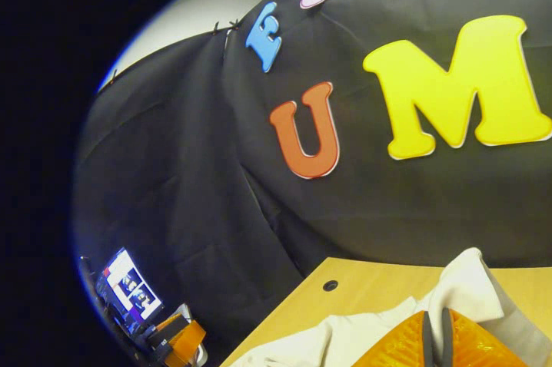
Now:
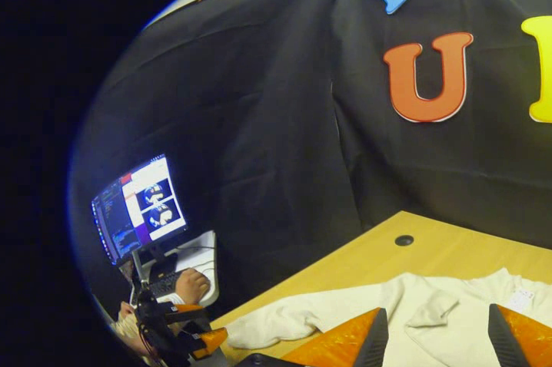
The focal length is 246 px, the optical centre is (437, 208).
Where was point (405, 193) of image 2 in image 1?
[325, 240]
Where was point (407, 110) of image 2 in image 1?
[300, 169]
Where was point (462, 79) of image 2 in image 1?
[332, 131]
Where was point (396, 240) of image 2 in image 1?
[324, 286]
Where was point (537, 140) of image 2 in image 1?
[405, 175]
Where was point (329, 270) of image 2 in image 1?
[277, 324]
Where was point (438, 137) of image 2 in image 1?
[331, 188]
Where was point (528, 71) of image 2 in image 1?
[381, 110]
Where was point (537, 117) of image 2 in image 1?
[397, 156]
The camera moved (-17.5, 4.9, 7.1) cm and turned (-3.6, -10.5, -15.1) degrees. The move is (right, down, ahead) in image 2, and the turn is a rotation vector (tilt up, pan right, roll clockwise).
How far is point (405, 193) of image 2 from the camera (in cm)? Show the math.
In image 1: (325, 240)
Lens distortion: too large to triangulate
Depth ≈ 87.7 cm
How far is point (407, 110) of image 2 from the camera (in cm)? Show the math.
In image 1: (300, 169)
Lens distortion: too large to triangulate
Depth ≈ 71.4 cm
